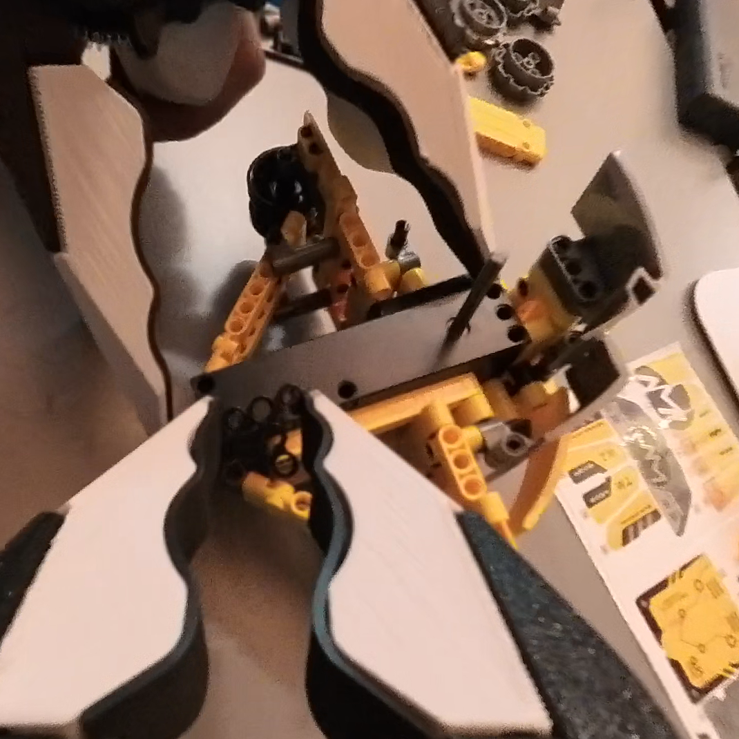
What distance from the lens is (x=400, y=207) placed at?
313 mm

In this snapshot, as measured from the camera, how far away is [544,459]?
0.626ft

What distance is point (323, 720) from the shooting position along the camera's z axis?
0.07 meters

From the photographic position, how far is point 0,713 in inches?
2.03

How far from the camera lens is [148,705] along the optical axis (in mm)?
58

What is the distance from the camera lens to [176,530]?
86 millimetres

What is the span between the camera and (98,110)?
13.6 cm

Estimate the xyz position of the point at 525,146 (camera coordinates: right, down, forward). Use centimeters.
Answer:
(8.2, -12.2, 36.3)

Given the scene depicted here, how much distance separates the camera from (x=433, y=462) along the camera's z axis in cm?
17.5

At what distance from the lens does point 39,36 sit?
129 mm

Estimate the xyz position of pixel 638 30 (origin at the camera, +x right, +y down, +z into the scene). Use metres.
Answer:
(0.179, -0.231, 0.479)

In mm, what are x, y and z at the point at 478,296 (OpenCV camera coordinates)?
(30, -19, 178)
